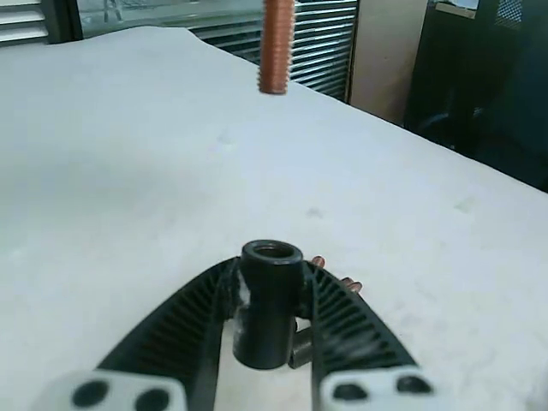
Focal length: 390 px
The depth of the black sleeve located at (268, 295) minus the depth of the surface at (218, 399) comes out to -8.0 cm.
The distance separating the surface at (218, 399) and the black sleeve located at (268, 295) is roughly 11.2 cm.
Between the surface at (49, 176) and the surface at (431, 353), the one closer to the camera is the surface at (431, 353).
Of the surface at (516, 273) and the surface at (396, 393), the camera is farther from the surface at (516, 273).
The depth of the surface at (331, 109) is 51.5 cm.
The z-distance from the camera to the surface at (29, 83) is 46.7 cm.
